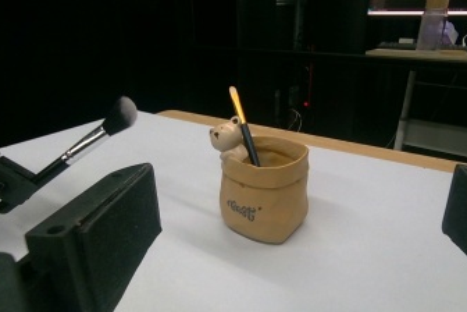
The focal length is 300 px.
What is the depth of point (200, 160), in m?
0.43
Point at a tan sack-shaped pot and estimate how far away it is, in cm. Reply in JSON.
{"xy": [263, 195], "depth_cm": 24.7}
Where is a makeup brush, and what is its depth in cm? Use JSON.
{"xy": [249, 142], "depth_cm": 28.0}
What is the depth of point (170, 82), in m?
1.55
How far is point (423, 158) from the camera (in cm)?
48.3
